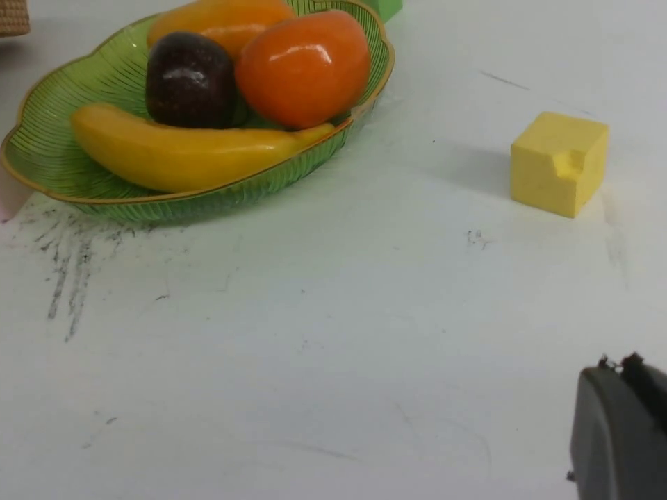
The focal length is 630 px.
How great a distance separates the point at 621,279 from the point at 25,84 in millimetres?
504

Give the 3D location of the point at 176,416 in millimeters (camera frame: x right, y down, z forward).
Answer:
(-67, 71, 271)

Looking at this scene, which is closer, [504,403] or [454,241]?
[504,403]

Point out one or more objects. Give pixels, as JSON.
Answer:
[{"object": "plate", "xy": [120, 187]}]

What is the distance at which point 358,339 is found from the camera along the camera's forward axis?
0.916 ft

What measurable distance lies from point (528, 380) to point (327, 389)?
82 millimetres

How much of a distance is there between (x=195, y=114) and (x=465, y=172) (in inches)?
6.39

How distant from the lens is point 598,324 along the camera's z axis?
258mm

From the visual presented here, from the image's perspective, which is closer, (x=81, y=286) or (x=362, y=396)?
(x=362, y=396)

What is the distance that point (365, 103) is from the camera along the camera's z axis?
1.145ft

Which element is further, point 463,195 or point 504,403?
point 463,195

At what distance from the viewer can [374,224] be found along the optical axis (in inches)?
13.12

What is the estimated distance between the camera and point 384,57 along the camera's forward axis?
0.38 meters

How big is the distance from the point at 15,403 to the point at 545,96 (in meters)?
0.33

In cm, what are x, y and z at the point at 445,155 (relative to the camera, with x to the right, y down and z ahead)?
(6.5, -5.5, 36.4)

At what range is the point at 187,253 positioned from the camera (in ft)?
1.15

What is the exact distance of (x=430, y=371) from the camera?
0.850 feet

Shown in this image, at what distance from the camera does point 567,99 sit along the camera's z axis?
14.89 inches
